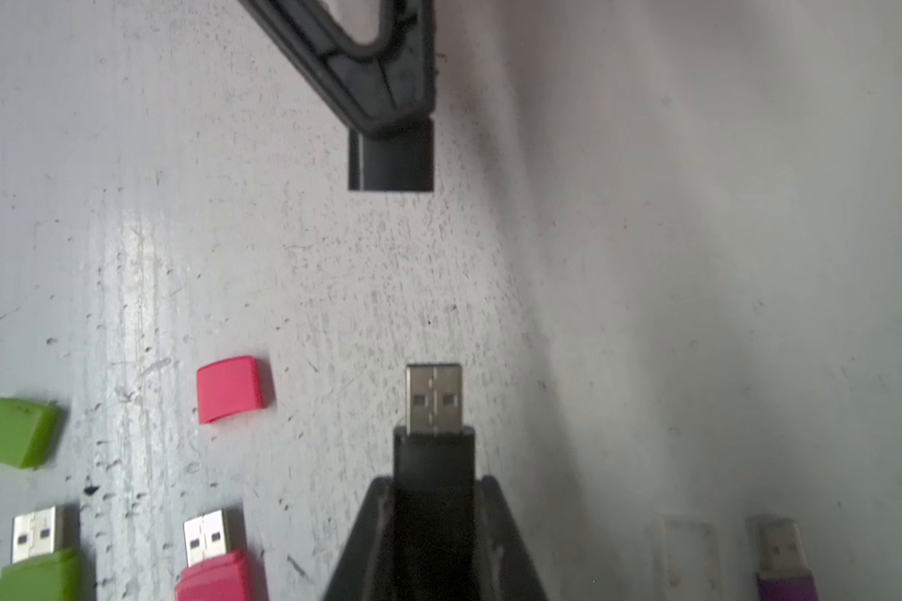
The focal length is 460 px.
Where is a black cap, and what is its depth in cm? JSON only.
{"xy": [390, 162], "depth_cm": 8.3}
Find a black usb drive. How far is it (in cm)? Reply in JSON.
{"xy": [432, 459], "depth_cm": 9.2}
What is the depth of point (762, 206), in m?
0.198
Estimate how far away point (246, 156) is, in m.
0.181
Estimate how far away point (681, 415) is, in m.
0.167
